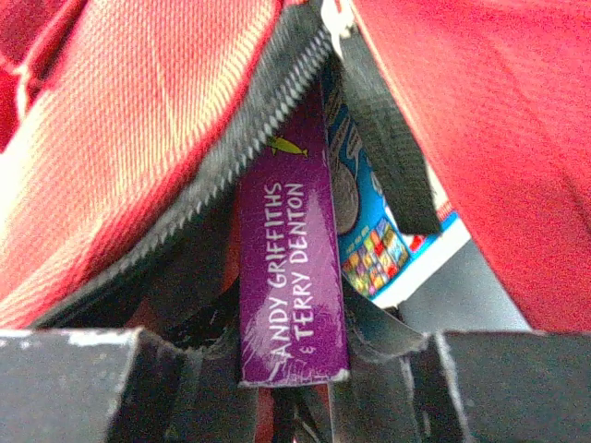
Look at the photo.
Input: Could you work out the distance between point (x=328, y=197) and point (x=348, y=378)?
A. 4.2 cm
B. 8.8 cm
C. 18.3 cm
Output: A. 4.2 cm
Input: What's the distance to point (x=248, y=221) from the camera position?
A. 22.9 cm
B. 36.9 cm
C. 14.2 cm
D. 8.8 cm
Output: D. 8.8 cm
Input: Calculate the distance from point (x=311, y=207) to point (x=247, y=186). I need it in cm.
Output: 1.7 cm
Input: Please determine how far apart point (x=403, y=343) and point (x=248, y=221) are.
A. 4.4 cm
B. 7.6 cm
Output: A. 4.4 cm
Input: depth of point (x=403, y=343)
A. 15.3 cm
B. 7.3 cm
Output: B. 7.3 cm
Input: What is the distance between the camera and point (x=247, y=186)?
A. 16.3 cm
B. 9.2 cm
C. 28.8 cm
D. 5.2 cm
Output: B. 9.2 cm
Input: What's the camera depth reading for point (x=348, y=378)?
A. 3.5 cm
B. 7.5 cm
Output: B. 7.5 cm
